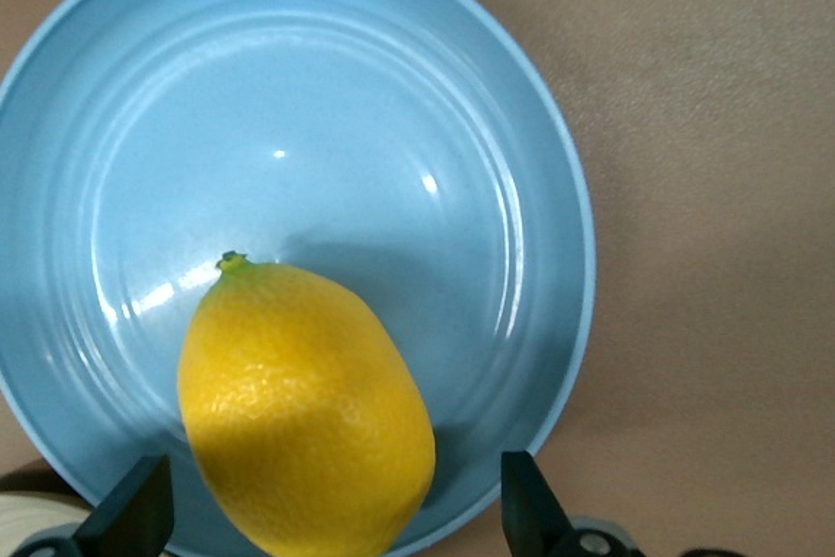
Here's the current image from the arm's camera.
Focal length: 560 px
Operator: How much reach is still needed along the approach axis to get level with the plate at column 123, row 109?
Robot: 3.7 cm along the approach axis.
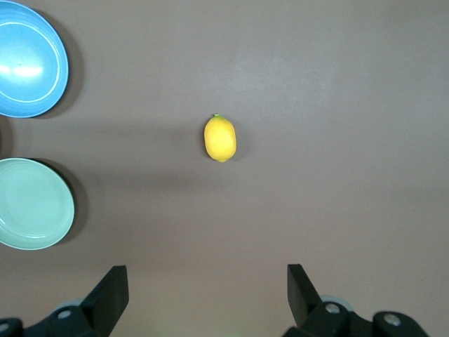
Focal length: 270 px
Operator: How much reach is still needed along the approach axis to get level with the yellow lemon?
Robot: 34.4 cm along the approach axis.
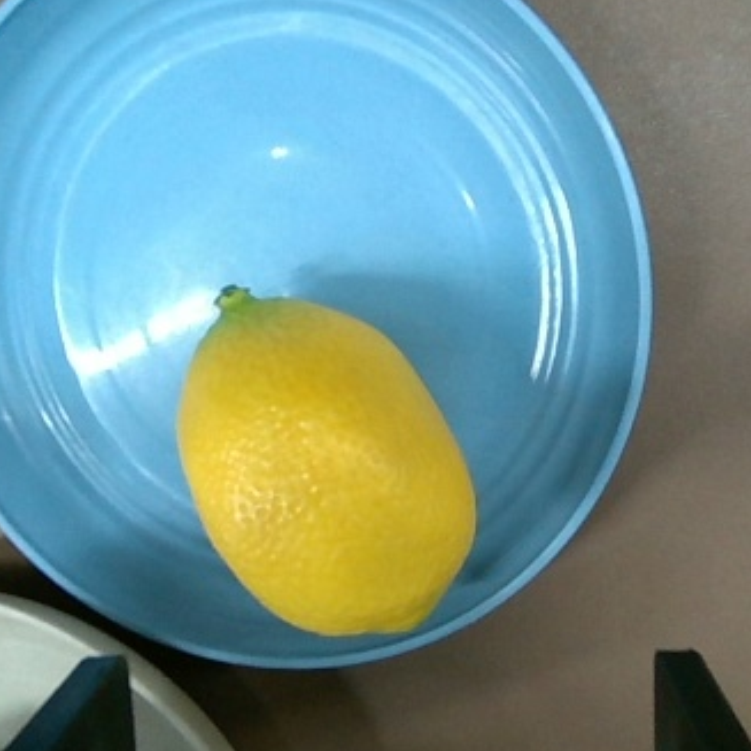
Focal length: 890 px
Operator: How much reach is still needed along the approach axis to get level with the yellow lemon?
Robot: 3.0 cm along the approach axis.
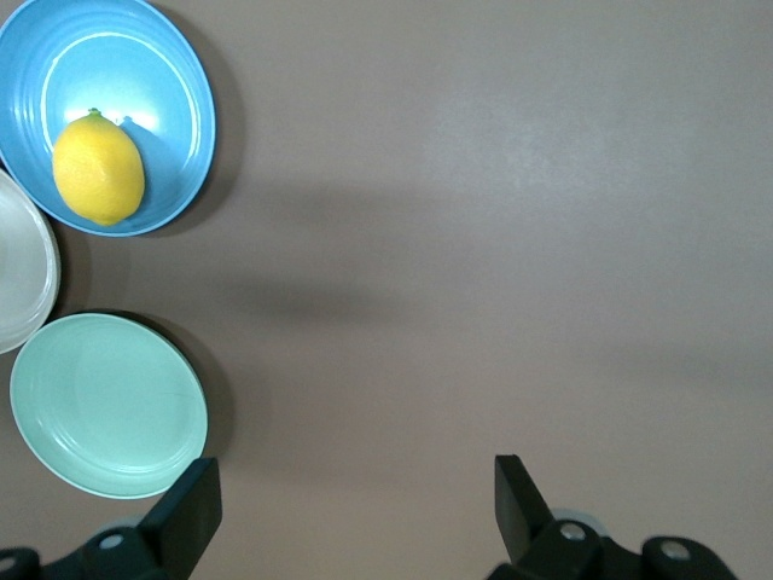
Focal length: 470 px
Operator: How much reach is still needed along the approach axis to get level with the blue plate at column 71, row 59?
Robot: 26.1 cm along the approach axis.
